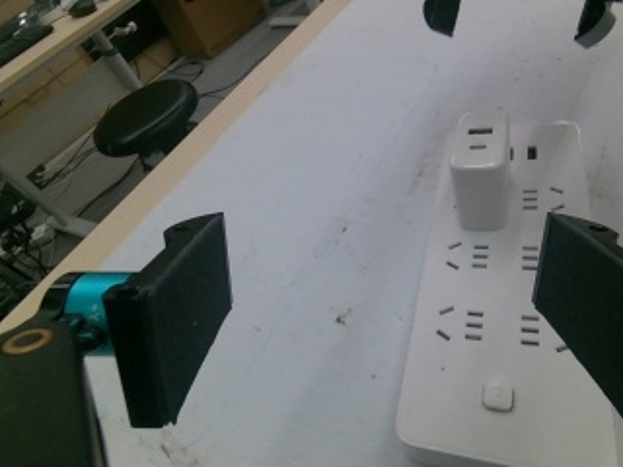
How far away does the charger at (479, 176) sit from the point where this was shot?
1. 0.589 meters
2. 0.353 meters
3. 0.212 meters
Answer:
3
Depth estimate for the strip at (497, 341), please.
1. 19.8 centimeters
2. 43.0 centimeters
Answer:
1
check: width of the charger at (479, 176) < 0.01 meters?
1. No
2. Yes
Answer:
1
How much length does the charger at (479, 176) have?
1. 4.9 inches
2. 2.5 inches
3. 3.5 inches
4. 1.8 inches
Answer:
2
